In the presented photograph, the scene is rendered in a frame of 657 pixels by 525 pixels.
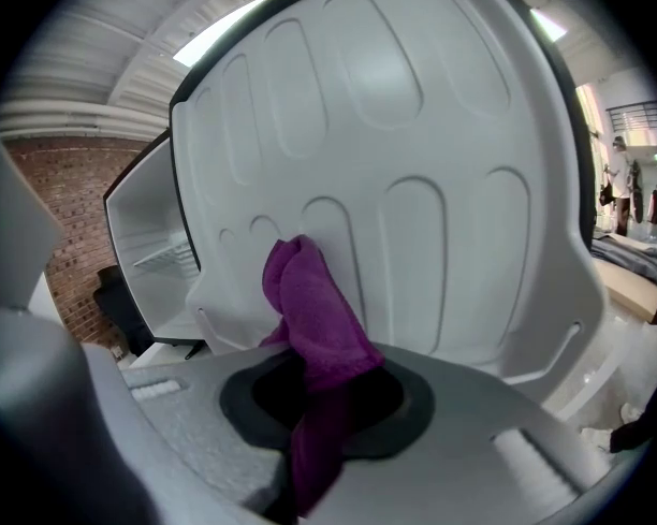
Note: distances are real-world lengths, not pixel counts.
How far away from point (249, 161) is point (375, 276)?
0.435ft

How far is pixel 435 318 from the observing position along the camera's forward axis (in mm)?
97

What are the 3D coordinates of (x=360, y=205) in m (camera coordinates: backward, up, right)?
(-0.093, 0.034, 0.019)

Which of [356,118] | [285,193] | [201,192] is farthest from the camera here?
[201,192]

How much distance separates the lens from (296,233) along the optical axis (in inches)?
4.68

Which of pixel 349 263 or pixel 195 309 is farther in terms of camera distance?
pixel 195 309

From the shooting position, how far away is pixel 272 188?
0.11 m

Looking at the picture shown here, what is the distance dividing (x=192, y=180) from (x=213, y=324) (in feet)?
0.54

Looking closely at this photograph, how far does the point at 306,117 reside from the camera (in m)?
0.08

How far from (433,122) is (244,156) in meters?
0.14

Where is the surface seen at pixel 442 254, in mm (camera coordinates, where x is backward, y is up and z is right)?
(-82, 4, 66)

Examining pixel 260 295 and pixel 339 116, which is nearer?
pixel 339 116

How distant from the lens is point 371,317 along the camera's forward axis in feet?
0.39

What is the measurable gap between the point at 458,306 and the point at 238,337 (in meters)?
0.22

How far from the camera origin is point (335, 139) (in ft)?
0.27

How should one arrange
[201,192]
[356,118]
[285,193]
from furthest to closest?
[201,192], [285,193], [356,118]

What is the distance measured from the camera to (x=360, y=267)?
0.353ft

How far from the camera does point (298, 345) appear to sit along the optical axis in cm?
8.1

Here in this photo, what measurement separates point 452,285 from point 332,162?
0.345 ft

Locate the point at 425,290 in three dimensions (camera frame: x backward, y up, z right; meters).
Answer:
(-0.094, -0.018, 0.062)

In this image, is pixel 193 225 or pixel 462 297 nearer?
pixel 462 297

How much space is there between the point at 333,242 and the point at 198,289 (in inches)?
6.51

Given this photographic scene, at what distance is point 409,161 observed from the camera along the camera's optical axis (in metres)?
0.07
